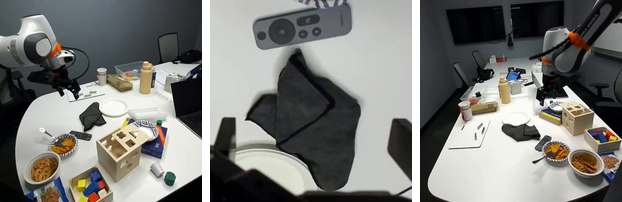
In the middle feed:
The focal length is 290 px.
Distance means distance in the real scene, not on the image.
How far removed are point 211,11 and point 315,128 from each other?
0.802 ft

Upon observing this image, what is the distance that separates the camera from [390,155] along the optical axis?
17.0 centimetres

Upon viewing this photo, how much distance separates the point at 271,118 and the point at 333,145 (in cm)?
11.4

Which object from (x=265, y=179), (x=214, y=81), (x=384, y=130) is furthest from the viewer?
(x=384, y=130)

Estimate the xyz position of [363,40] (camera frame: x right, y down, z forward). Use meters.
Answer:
(0.075, -0.089, 0.445)

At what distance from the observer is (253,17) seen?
410 mm

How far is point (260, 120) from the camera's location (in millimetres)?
483

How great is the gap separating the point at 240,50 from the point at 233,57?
1.6 centimetres

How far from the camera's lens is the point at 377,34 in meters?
0.441

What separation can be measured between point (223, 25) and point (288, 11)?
97 mm

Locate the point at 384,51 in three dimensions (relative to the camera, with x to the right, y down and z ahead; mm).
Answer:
(107, -75, 456)

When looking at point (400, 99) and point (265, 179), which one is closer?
point (265, 179)

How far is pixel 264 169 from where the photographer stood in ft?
1.771

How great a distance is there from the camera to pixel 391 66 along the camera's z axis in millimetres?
471

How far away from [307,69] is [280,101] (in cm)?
6.5

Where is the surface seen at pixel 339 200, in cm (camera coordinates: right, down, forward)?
(0.9, 3.2, 9.6)

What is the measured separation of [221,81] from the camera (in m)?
0.462

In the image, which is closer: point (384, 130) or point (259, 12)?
point (259, 12)

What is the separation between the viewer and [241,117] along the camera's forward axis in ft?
1.653

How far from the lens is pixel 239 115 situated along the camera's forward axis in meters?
0.501

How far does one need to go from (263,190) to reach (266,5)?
1.178 ft

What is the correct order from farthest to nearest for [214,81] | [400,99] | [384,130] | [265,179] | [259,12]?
[384,130] → [400,99] → [214,81] → [259,12] → [265,179]

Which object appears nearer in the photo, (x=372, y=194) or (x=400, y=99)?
(x=372, y=194)
